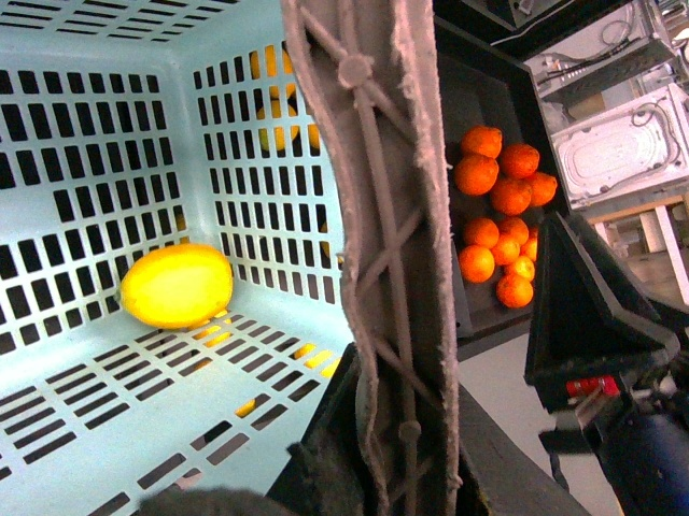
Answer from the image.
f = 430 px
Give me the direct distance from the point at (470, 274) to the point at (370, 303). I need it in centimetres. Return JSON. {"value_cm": 75.5}
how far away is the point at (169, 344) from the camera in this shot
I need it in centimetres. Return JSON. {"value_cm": 30.3}
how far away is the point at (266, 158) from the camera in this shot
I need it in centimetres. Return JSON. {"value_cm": 31.0}
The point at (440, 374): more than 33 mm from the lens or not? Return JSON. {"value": true}
